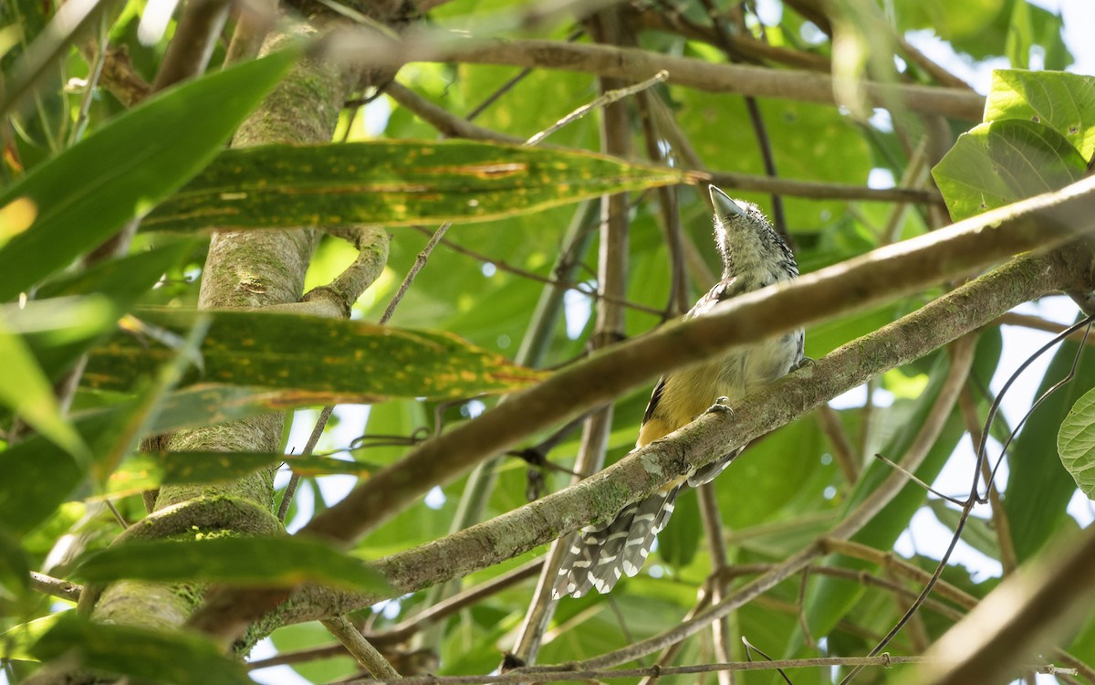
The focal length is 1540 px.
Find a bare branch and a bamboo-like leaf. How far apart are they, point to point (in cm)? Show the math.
Bare branch: at (641, 68), depth: about 75.1 cm
Bamboo-like leaf: at (392, 184), depth: about 47.6 cm
Gap across the image: about 12.7 cm
Depth gap = 75.1 - 47.6 = 27.5 cm
Straight-line distance = sqrt(gap across the image^2 + depth gap^2) = sqrt(12.7^2 + 27.5^2) = 30.3 cm
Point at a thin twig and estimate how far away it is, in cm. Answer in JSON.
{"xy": [600, 328], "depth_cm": 81.0}
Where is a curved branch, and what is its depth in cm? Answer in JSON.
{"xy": [708, 437], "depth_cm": 54.4}
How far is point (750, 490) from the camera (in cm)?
93.4
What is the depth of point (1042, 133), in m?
0.565
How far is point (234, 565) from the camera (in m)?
0.415
